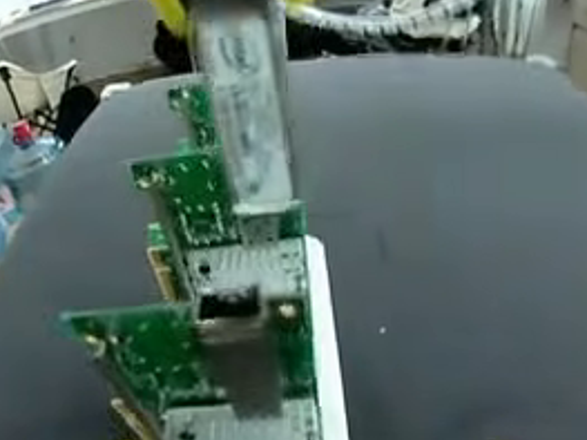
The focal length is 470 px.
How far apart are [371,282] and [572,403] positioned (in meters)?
0.155

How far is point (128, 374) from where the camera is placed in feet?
0.400

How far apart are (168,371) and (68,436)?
170 mm

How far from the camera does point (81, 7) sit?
2.103m

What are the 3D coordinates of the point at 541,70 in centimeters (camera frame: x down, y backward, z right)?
(-23.7, -61.5, 36.8)

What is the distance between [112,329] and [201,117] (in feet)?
0.496

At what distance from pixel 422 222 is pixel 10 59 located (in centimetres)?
297.5

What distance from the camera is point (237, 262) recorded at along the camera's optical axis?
198mm

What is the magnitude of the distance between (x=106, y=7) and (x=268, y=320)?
3.171 m

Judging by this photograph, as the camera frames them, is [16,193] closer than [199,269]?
No

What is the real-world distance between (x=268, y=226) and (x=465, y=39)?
2040 mm

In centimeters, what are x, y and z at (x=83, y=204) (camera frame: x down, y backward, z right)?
(-2.0, -43.2, -20.7)

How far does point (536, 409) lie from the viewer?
22.3 centimetres

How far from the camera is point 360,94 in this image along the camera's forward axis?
21.95 inches

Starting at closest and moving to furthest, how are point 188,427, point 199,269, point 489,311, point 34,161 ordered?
point 188,427 < point 199,269 < point 489,311 < point 34,161

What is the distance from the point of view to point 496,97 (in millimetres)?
537

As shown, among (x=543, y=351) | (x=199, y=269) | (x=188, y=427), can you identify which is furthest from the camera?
(x=543, y=351)

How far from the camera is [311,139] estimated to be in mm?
478

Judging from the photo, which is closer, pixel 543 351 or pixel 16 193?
pixel 543 351

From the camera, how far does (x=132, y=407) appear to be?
0.130m

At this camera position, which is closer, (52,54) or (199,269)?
(199,269)

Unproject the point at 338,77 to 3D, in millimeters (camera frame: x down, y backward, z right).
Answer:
(-192, -607, 58)

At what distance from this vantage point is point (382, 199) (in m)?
0.386
